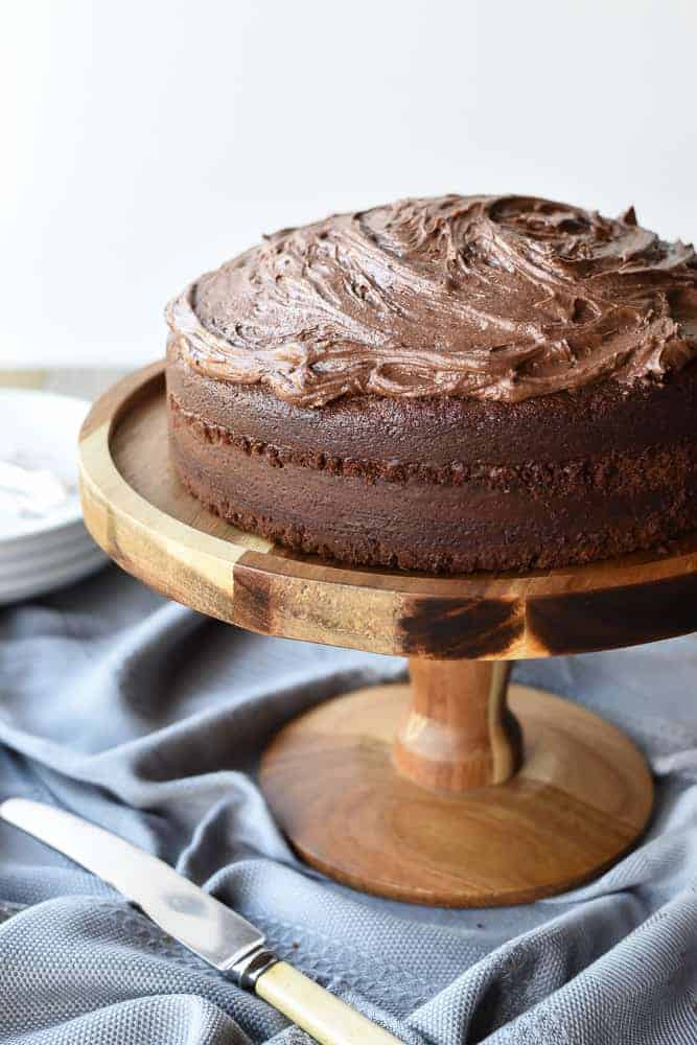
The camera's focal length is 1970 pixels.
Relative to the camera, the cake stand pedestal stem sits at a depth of 823 millimetres.
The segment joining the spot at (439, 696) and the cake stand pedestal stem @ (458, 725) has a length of 15 millimetres.
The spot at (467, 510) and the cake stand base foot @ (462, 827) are 163 millimetres apart.
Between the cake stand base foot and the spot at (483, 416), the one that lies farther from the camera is the cake stand base foot.
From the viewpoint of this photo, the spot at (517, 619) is 677 millimetres away.
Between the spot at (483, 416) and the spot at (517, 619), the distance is 74 millimetres.
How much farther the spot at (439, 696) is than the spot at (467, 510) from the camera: 114 millimetres.
